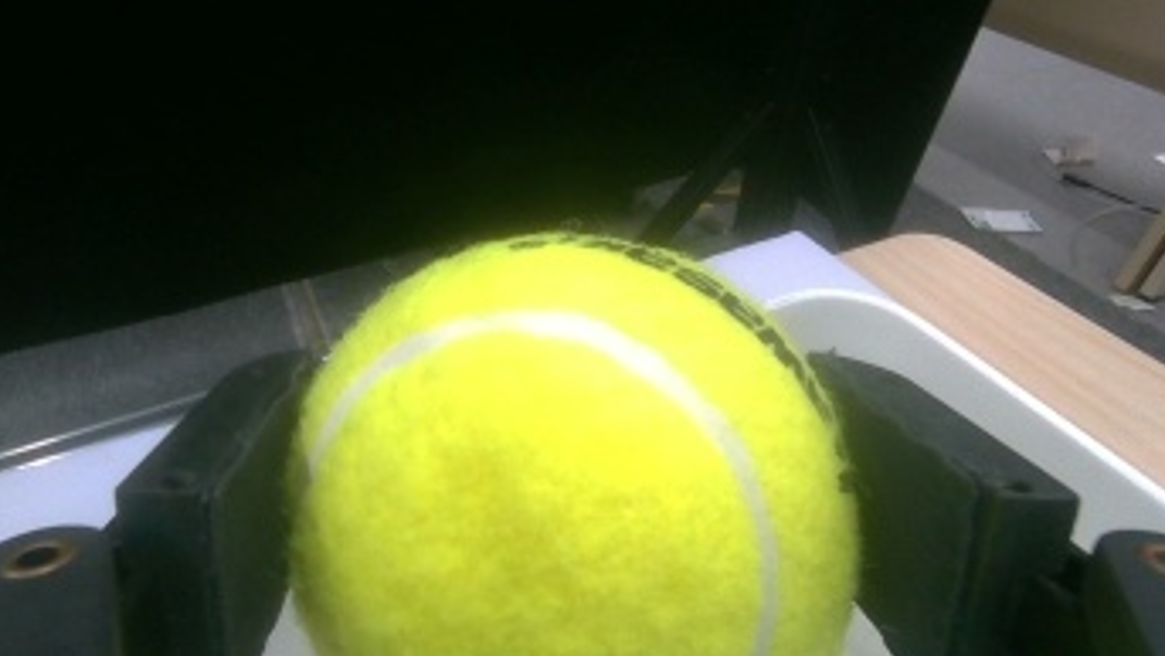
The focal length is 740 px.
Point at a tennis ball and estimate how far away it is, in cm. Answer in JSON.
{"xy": [575, 548], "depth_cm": 6.5}
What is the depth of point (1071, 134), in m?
1.86
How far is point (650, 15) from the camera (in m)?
1.08
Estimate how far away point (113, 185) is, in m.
0.97
